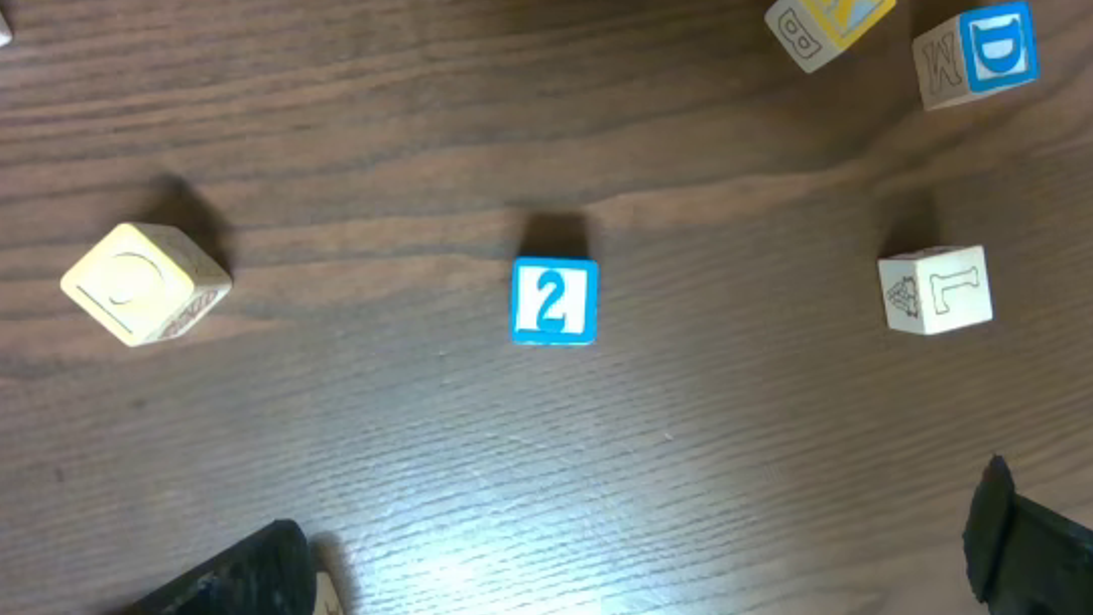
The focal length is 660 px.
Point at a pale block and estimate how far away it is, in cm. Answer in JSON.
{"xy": [146, 281], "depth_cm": 20.9}
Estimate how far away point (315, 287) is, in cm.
24.6
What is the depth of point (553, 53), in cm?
25.1
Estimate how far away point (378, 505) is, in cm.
25.8
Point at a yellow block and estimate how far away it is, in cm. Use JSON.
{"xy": [845, 17], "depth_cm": 23.7}
